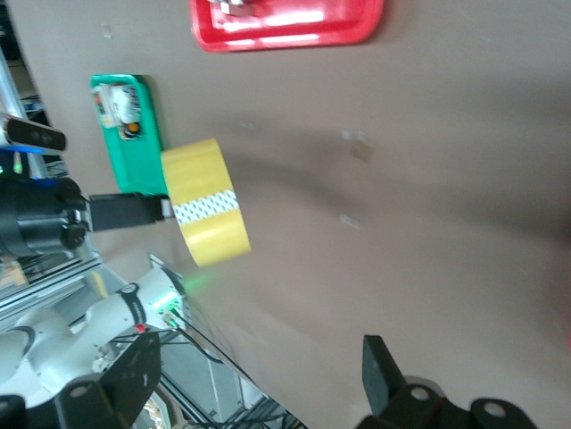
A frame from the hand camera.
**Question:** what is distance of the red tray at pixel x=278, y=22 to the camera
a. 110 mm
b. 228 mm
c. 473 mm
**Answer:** c

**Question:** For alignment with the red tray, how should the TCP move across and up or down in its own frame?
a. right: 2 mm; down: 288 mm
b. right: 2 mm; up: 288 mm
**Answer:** b

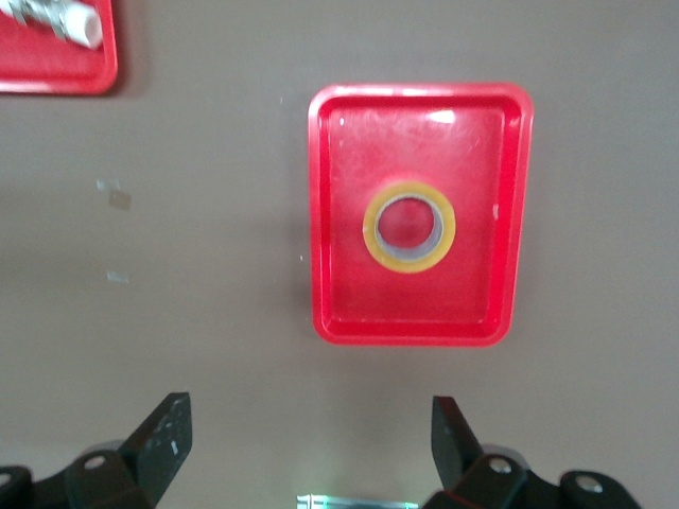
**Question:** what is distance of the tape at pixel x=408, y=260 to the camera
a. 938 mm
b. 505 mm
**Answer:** b

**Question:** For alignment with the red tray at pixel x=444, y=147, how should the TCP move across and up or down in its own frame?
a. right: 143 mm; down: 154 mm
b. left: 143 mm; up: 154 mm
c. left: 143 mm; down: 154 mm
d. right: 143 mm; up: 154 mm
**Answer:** d

